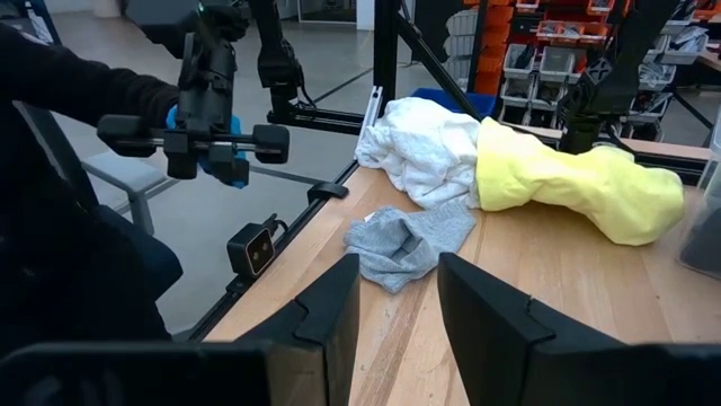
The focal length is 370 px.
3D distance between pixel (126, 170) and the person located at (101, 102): 461 millimeters
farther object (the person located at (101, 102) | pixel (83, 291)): pixel (83, 291)
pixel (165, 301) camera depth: 1473 millimeters
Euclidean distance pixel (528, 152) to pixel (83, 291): 775 millimeters
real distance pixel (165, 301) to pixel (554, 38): 2250 millimeters
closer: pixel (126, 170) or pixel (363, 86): pixel (126, 170)
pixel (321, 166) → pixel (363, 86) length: 1709 millimeters
